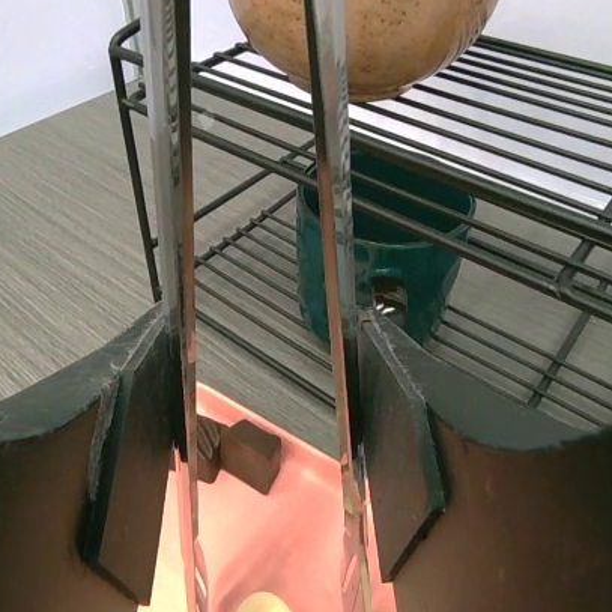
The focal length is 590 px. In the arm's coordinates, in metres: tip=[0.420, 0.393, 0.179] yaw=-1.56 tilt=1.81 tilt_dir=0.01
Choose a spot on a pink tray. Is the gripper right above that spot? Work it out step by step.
Pink tray: pixel (274, 542)
Spot straight below the gripper: (273, 593)
Offset right in the image ≈ 0.000 m
Offset up in the image ≈ 0.021 m
Image right, in the arm's axes = (cos(yaw), sin(yaw)) = (cos(-1.56), sin(-1.56)) = (0.011, -1.000)
Image up, in the arm's axes = (-sin(yaw), cos(yaw)) = (1.000, 0.011)
Move = offset right · image right + offset up · image up = 0.000 · (0.011, -1.000) + 0.021 · (1.000, 0.011) = (0.021, 0.000) m
New position = tip + move = (0.420, 0.393) + (0.021, 0.000) = (0.441, 0.393) m
Length of the move = √(0.021² + 0.000²) = 0.021 m
Lined up (within 0.02 m)? 0.021 ≥ 0.02, so no
